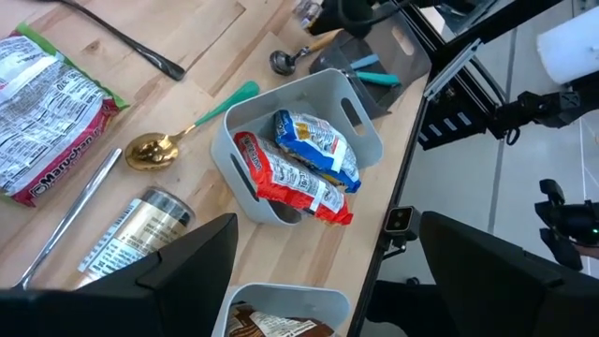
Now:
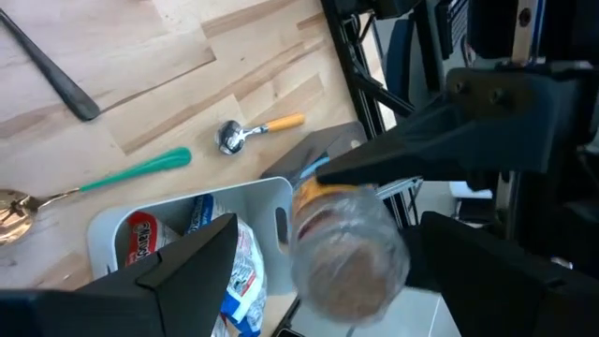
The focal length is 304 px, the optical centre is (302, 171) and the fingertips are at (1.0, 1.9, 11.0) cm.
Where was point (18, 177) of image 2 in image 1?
[158, 125]
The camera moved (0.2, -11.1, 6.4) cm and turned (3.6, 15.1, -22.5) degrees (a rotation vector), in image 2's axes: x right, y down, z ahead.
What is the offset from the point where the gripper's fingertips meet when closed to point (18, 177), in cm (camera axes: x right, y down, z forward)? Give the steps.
In image 1: (158, 125)
Lens distortion: small
Without the rotation = (158, 125) rotated by (-3.6, -15.1, 22.5) degrees = (80, 61)
Shift in y = 61 - 177 = -116 px
Pixels from centre = 61 - 171 = -110 px
Depth = (focal length × move down - pixels from centre × move ahead) / shift = (304 × (-11.1) - (-110) × 6.4) / (-116) = (-3374.4 - (-704)) / (-116) = -2670.4 / (-116) = 23.0 cm
Right of the camera ≈ -21.8 cm
Down from the camera ≈ 0.5 cm
From the fingertips = (right, down, depth) - fingertips = (-21.8, 0.5, 23.0) - (1.0, 1.9, 11.0) = (-22.8, -1.4, 12.0) cm
Between the fingers? no
